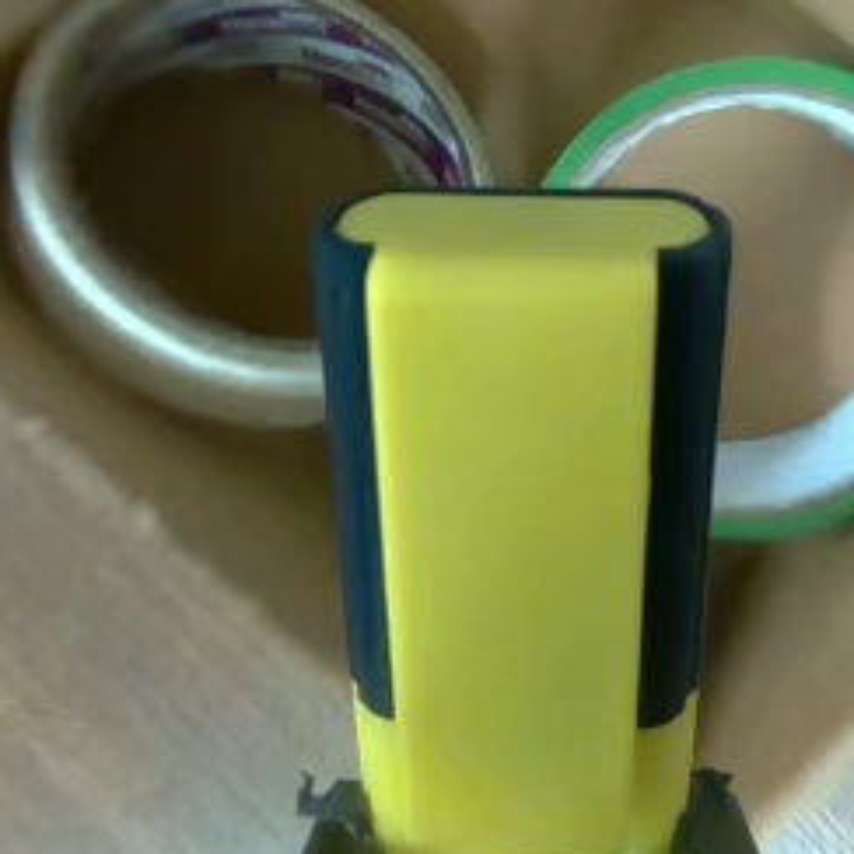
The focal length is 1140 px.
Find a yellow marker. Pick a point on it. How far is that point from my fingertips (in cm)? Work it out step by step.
Where the fingertips would meet: pixel (533, 848), depth ≈ 9.5 cm
Yellow marker: pixel (519, 306), depth ≈ 6.0 cm
Ahead = object depth - fingertip depth = 6.0 - 9.5 = -3.5 cm
Right of the fingertips ≈ -0.1 cm
Down from the fingertips ≈ -4.1 cm
Straight-line distance = sqrt(ahead^2 + right^2 + down^2) = sqrt((-3.5)^2 + (-0.1)^2 + (-4.1)^2) = 5.4 cm
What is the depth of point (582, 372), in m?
0.061
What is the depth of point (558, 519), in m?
0.065
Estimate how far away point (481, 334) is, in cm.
6.0
